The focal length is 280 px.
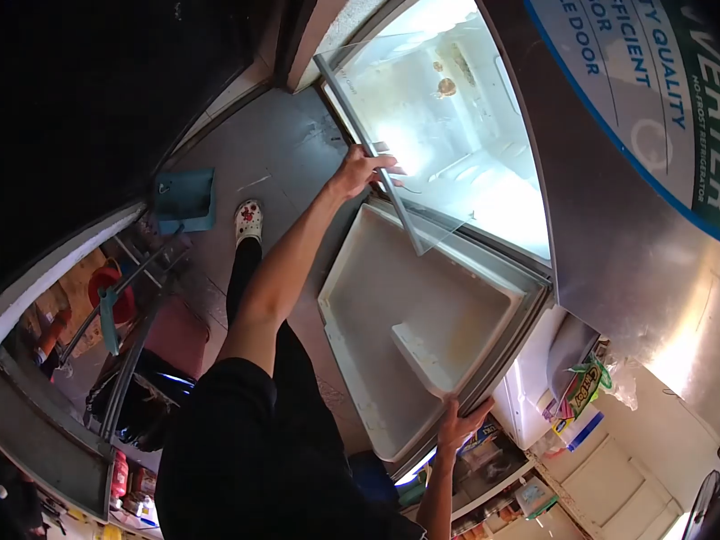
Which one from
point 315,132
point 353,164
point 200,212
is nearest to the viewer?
point 353,164

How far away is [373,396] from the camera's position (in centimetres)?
69.5

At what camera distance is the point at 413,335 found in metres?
0.62

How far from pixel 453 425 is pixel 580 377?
1.008ft

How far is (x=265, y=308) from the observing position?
13.90 inches

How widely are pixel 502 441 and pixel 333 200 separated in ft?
6.18

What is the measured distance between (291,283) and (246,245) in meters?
0.69

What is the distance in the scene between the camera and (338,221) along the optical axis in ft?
3.88

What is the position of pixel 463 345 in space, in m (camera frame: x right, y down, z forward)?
(0.219, 0.160, 0.540)

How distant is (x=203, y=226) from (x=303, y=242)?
0.69 meters

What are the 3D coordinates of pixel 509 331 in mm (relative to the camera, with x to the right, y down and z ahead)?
(251, 102, 407)

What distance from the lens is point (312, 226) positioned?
0.42 m

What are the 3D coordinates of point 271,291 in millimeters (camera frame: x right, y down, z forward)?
(-121, 29, 364)

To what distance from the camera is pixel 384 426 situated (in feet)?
2.02

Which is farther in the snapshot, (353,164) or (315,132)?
(315,132)

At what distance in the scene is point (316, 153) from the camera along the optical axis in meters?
0.97

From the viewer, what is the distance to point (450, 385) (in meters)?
0.47

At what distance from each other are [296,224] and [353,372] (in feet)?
1.68

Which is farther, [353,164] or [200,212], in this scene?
[200,212]

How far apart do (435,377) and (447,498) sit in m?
0.25

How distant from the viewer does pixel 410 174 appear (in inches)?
37.90

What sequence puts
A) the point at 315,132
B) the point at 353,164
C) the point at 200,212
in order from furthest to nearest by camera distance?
the point at 315,132, the point at 200,212, the point at 353,164
